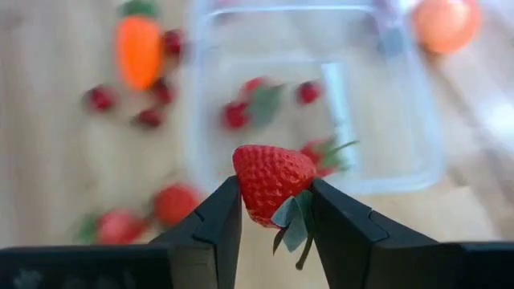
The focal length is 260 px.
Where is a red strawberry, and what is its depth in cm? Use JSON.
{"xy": [275, 172], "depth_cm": 9.5}
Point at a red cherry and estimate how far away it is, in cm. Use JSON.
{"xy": [307, 92], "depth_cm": 24.7}
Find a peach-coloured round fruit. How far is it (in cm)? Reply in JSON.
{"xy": [445, 18], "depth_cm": 24.8}
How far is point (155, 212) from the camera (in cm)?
20.0
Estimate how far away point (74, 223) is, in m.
0.22
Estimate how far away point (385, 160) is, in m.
0.25
